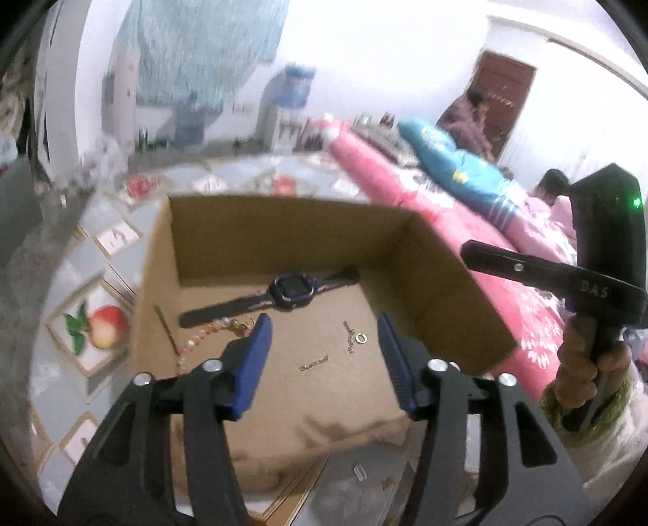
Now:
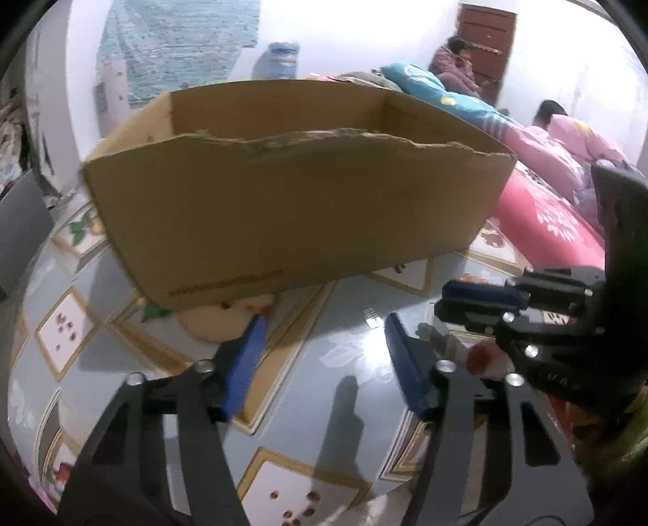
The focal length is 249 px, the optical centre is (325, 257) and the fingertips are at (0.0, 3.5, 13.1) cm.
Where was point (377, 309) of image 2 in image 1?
[365, 467]
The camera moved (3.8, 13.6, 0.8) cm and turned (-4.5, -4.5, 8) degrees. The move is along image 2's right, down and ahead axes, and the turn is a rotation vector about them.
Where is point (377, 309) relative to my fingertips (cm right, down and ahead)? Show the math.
Same point in image 1: (365, 467)
Lens distortion: too large to triangulate
Depth ≈ 17.1 cm
Right of the camera ≈ 3.7 cm
Down from the camera ≈ 3.7 cm
Offset = (right, down, depth) - fingertips = (3.7, 3.7, 17.1) - (0.0, 3.5, 13.1) = (3.7, 0.2, 4.0) cm
Between the fingers? no
